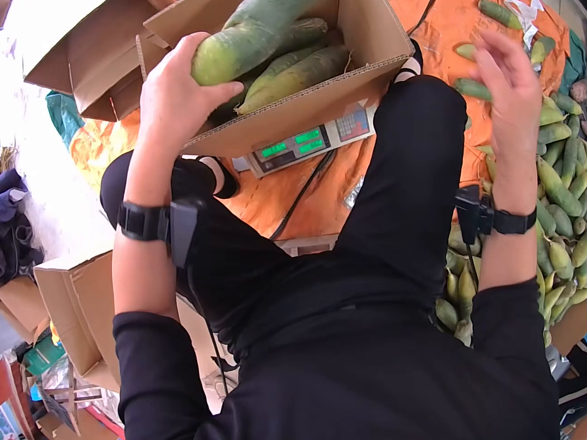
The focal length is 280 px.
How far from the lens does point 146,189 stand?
23.4 centimetres

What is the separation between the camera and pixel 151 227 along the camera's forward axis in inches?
9.78

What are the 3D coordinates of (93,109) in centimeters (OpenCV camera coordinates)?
(-51.7, -27.8, 54.6)

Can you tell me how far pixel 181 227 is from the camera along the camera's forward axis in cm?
24.5

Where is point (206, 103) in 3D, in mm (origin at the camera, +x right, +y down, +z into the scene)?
(-84, -113, 245)

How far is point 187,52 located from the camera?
0.222 metres

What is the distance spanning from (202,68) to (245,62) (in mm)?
45

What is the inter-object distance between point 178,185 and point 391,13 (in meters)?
0.379

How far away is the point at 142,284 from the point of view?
258 millimetres

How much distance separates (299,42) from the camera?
450mm

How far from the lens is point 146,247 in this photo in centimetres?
25.2

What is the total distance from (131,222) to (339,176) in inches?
22.16

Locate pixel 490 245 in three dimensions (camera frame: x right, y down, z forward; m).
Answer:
(0.241, 0.035, 0.279)

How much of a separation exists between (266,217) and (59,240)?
0.962 meters

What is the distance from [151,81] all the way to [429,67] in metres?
0.729

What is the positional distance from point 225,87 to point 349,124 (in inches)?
16.66

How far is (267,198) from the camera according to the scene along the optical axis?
2.350ft

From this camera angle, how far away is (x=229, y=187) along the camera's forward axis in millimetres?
704
